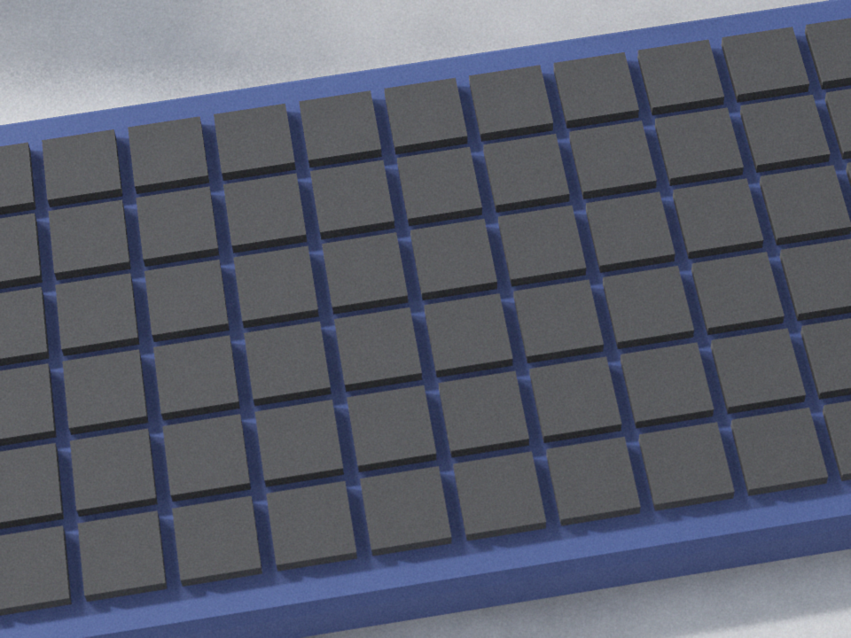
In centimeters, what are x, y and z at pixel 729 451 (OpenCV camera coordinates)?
(6.1, 2.7, 50.0)

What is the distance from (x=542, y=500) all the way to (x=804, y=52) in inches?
4.95

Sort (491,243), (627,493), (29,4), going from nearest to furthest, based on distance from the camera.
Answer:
(627,493)
(491,243)
(29,4)

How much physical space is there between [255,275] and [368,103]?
1.96 inches

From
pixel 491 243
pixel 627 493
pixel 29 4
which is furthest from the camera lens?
pixel 29 4

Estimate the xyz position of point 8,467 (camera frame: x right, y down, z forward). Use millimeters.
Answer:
(-84, 30, 502)

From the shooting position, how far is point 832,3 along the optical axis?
21.96 inches

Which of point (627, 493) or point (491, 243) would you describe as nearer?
point (627, 493)

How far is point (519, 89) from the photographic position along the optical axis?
0.545m

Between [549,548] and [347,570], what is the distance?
1.58 inches

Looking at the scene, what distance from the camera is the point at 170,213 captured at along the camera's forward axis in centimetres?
53.2

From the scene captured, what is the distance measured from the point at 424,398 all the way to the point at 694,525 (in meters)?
0.061

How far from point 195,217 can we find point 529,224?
0.072m

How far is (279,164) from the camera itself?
1.764 feet

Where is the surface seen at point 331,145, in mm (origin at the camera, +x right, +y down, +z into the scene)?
(-21, -38, 540)

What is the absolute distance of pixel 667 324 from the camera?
20.19 inches

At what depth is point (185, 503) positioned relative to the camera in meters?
0.499

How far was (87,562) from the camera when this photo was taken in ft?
1.608

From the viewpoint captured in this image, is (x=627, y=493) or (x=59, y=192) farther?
(x=59, y=192)

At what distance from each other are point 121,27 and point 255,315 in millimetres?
99

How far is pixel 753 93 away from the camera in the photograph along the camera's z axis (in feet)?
1.781

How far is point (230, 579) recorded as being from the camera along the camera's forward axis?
49.0 centimetres
